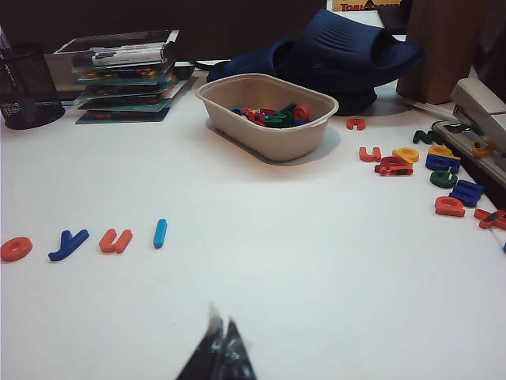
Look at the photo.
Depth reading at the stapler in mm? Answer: 387 millimeters
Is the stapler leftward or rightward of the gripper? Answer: Right
